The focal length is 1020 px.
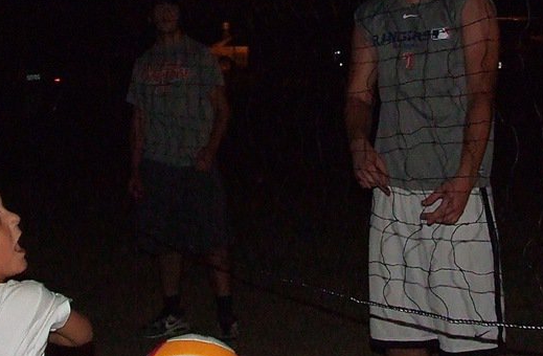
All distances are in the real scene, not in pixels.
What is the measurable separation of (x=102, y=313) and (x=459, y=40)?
389cm

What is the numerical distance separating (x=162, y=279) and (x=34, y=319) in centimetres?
313

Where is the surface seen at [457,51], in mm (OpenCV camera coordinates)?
(725, -490, 3930)

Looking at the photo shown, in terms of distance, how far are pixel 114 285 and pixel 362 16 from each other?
422cm

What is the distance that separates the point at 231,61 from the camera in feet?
82.2

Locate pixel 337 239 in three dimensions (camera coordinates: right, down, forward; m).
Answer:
(0.63, 0.58, 9.89)

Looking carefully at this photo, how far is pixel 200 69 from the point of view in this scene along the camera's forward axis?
618cm

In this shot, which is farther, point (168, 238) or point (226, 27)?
point (226, 27)

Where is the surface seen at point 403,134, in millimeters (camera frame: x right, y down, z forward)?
(528, -173, 4084)

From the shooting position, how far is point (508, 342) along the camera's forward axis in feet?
19.0

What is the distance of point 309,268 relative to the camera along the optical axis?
28.0 feet

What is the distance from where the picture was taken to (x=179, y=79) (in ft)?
20.4

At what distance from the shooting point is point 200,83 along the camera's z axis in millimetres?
6191

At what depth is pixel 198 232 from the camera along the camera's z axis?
611 centimetres

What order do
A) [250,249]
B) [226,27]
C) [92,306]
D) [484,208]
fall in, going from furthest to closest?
[226,27], [250,249], [92,306], [484,208]

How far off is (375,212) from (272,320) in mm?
2673

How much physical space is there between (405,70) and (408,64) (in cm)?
3

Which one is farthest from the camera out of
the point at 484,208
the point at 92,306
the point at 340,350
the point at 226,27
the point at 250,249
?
the point at 226,27

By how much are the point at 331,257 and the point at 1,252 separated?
19.6 ft

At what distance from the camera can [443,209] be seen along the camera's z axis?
12.7 ft

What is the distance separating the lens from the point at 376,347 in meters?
4.13

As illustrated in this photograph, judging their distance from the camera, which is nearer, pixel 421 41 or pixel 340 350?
pixel 421 41
